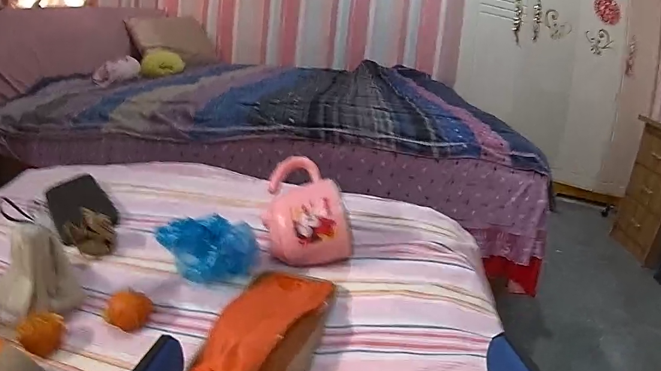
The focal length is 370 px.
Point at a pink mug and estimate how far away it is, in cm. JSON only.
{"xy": [307, 222], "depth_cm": 32.2}
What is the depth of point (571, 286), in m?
1.245
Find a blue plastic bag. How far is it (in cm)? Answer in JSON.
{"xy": [210, 249], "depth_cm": 29.7}
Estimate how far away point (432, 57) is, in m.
2.523
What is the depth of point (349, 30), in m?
2.502
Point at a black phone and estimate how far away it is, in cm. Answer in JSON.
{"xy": [80, 192], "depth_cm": 40.6}
